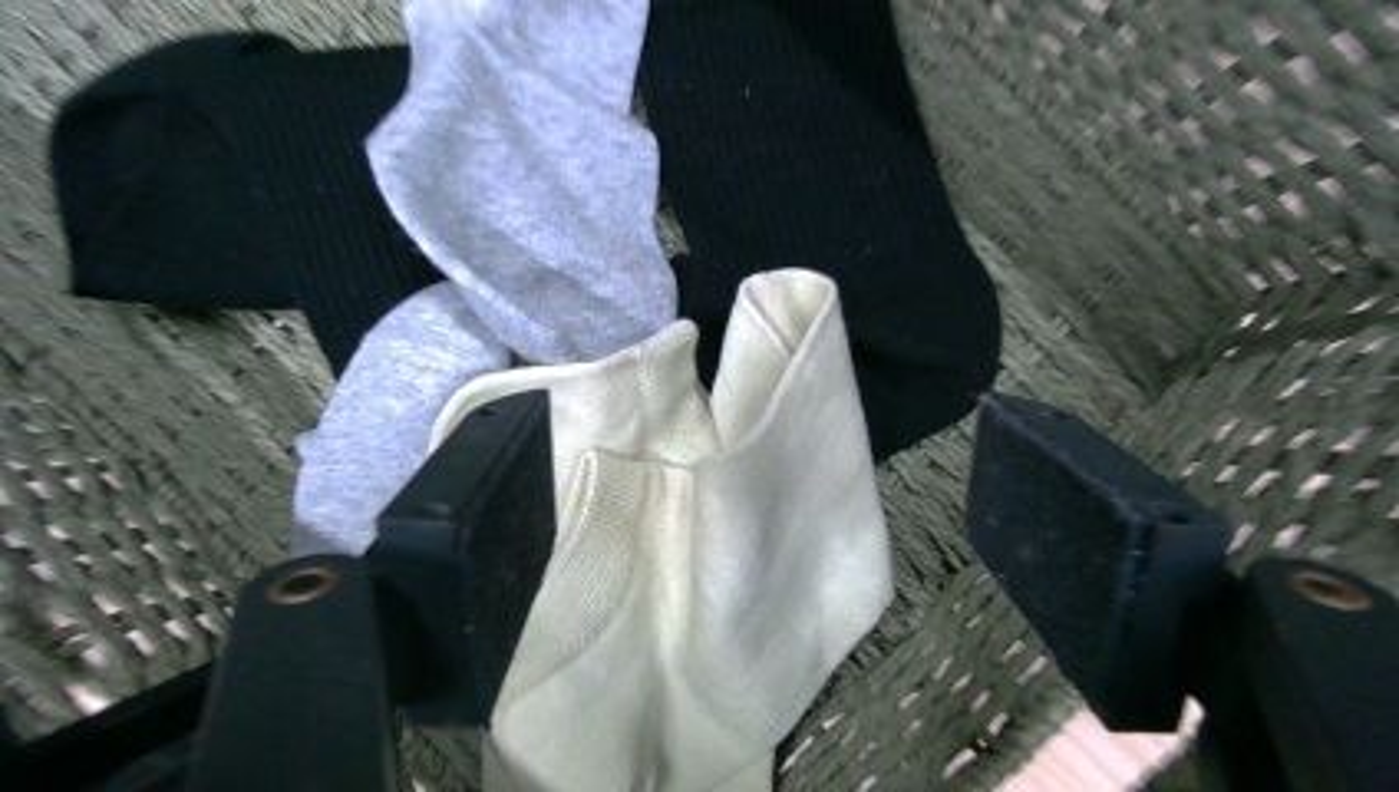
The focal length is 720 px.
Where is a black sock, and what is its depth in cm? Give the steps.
Position in the image: (800, 169)
Edges: (690, 256), (934, 174)
Size in the image = √((934 − 690)² + (256 − 174)²) = 257 px
Actual size ≈ 7.0 cm
Distance = focal length × actual size ÷ size in the image = 720 × 7.0 ÷ 257 = 19.6 cm
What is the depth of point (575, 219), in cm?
18.0
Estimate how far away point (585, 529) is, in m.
0.181
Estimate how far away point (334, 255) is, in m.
0.186
